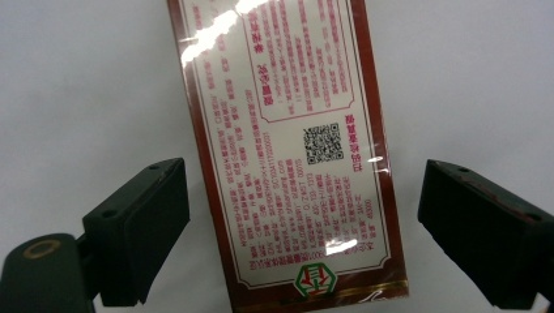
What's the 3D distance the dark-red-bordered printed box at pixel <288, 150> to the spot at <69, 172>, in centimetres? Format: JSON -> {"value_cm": 9.9}
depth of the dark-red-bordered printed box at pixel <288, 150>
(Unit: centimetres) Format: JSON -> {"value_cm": 8.8}
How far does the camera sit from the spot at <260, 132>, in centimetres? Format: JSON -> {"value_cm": 8.8}
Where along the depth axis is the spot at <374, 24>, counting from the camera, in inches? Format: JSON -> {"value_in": 4.3}
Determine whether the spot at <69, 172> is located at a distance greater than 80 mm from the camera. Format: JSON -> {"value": true}
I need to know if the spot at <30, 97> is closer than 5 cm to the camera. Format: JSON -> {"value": false}
